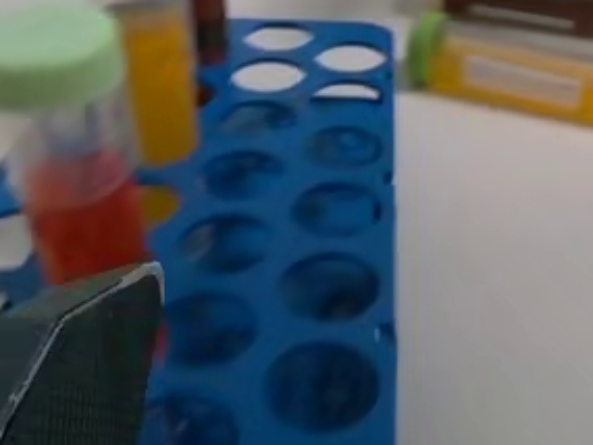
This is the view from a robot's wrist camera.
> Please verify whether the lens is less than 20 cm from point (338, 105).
nope
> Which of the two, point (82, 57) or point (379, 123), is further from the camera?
point (379, 123)
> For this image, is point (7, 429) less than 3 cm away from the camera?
nope
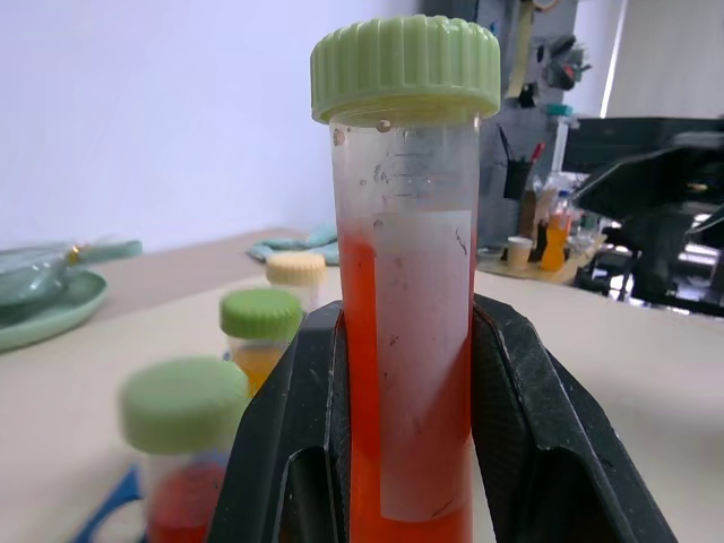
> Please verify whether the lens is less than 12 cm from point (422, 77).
yep
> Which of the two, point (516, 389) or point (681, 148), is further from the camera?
point (681, 148)
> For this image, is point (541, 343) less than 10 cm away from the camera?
yep
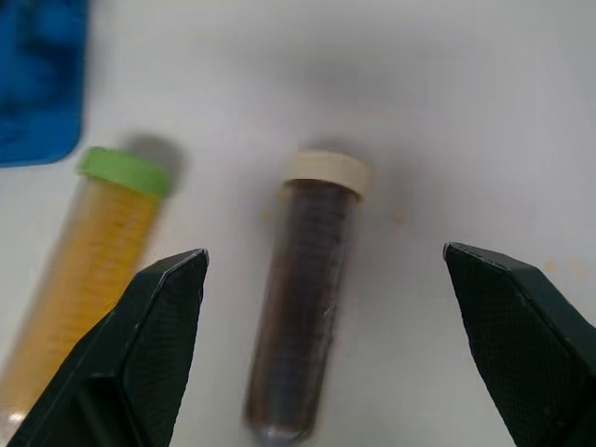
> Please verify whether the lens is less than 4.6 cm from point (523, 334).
nope
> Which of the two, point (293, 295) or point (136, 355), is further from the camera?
point (293, 295)
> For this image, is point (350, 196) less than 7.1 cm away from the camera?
nope
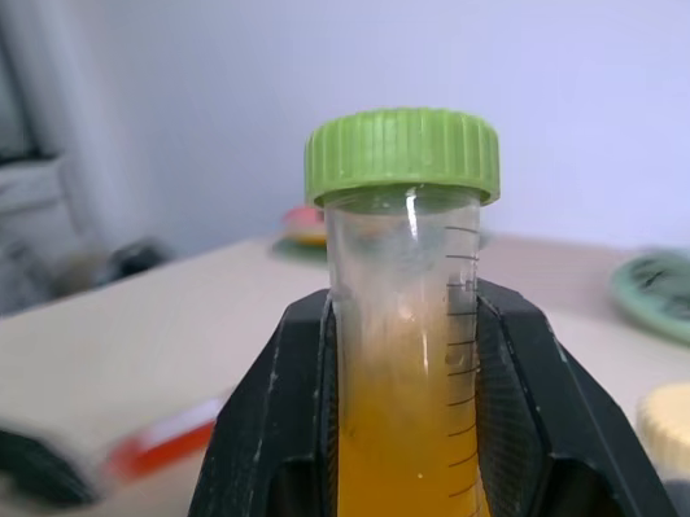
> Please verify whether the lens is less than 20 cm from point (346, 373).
yep
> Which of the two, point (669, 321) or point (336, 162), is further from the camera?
point (669, 321)
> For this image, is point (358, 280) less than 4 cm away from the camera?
nope
